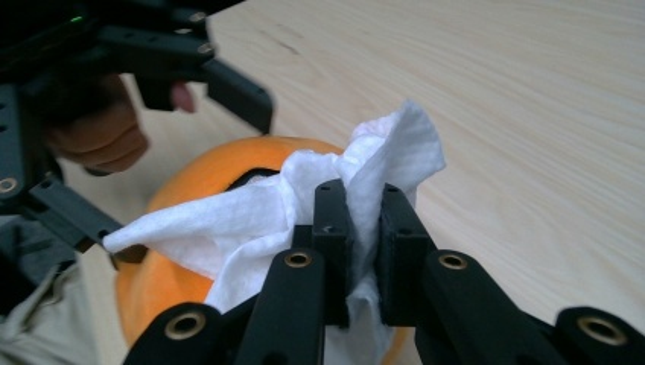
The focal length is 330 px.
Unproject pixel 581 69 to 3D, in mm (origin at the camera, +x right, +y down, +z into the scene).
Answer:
(225, -98, 284)

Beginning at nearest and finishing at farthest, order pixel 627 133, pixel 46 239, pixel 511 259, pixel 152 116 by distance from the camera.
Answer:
pixel 511 259, pixel 627 133, pixel 152 116, pixel 46 239

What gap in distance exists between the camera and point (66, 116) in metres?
0.168

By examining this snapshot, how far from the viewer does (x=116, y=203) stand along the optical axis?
0.882 feet

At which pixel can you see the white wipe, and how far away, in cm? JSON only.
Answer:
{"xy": [305, 206], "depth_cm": 9.6}

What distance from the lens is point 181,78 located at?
6.09 inches

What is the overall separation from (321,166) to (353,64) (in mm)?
274

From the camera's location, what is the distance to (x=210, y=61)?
156 millimetres

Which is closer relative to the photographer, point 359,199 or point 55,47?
point 359,199

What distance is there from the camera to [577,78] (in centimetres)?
27.8

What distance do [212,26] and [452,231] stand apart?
0.433 m

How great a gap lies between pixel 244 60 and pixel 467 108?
25.6 centimetres

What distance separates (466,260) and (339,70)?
305 mm

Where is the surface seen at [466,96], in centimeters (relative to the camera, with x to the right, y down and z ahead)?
(12.5, -7.4, 28.5)

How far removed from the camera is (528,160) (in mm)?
231

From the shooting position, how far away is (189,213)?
9.4cm

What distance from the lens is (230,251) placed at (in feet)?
0.320

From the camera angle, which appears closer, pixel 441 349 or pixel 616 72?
pixel 441 349
